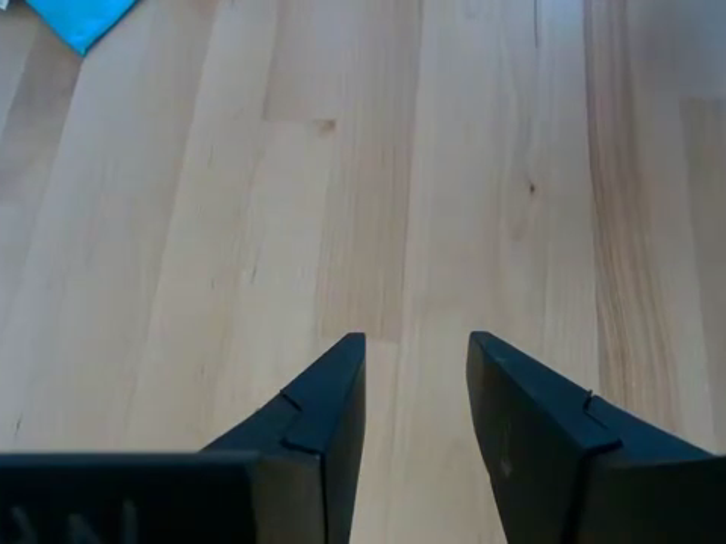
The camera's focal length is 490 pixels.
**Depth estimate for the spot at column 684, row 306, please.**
22.9 centimetres

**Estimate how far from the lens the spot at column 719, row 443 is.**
21.0 centimetres

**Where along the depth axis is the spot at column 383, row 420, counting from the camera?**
23.6 centimetres

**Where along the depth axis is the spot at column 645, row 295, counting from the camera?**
23.3 centimetres

